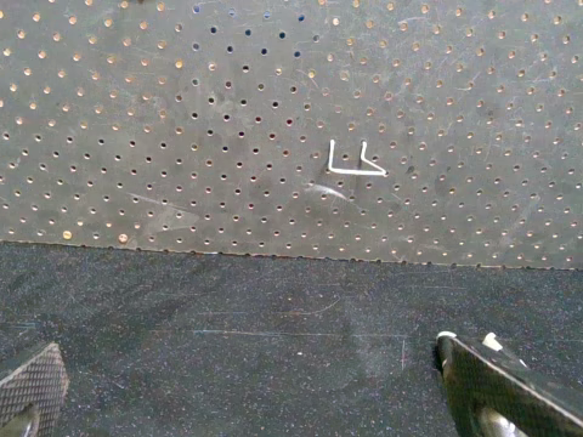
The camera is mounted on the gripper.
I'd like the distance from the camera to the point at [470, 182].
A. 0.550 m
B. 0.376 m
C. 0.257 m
B
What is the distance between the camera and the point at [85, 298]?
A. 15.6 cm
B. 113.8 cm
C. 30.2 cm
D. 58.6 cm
C
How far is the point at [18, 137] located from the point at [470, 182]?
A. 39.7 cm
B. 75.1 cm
A
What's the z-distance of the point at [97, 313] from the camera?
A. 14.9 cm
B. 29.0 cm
B
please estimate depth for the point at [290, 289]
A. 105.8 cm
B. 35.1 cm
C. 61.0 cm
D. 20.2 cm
B
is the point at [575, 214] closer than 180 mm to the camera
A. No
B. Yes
A
